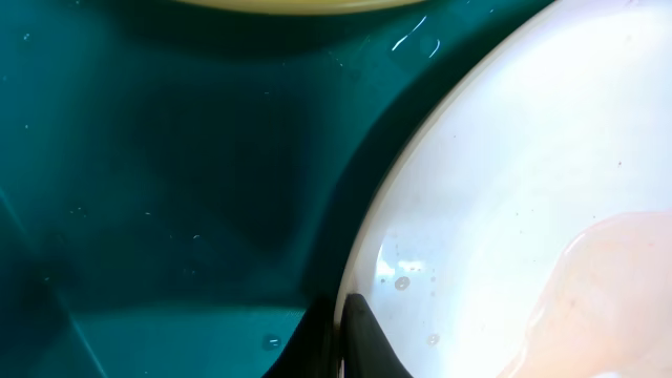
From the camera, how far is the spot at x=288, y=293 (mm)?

About 96 millimeters

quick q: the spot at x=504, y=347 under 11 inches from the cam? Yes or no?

Yes

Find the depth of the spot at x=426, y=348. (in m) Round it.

About 0.10 meters

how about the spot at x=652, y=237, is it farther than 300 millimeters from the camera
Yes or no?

No

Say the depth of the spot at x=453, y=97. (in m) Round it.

About 0.09 meters

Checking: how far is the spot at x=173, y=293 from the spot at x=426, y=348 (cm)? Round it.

About 8 centimeters

